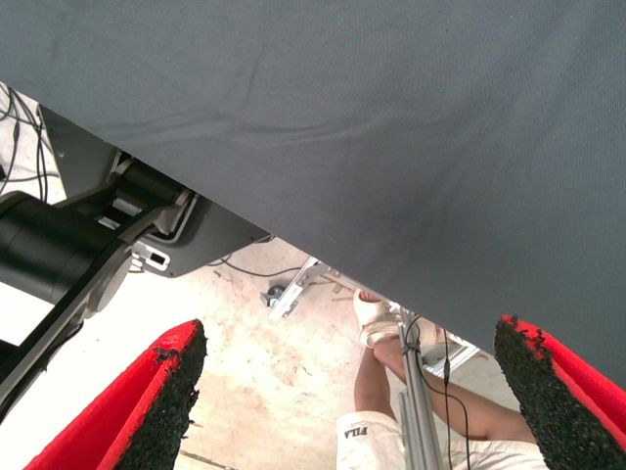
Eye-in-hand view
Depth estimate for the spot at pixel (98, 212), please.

75.9 cm

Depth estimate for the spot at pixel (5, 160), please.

125.3 cm

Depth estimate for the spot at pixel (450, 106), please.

25.3 cm

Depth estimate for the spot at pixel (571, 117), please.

25.1 cm

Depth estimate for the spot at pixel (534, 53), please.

23.3 cm

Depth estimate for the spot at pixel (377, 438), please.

90.7 cm

